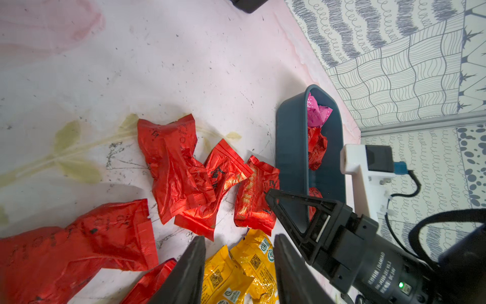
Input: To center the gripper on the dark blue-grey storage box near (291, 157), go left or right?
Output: Right
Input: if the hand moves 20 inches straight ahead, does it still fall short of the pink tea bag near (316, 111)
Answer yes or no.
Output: No
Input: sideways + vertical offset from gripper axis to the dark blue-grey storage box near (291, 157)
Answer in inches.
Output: 3.3 inches right, 1.9 inches down
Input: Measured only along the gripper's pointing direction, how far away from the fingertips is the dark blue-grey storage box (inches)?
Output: 6.9 inches
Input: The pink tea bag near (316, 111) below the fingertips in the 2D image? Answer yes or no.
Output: No
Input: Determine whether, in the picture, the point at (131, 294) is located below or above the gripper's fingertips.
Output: Below
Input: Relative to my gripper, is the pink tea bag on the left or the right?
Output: Right
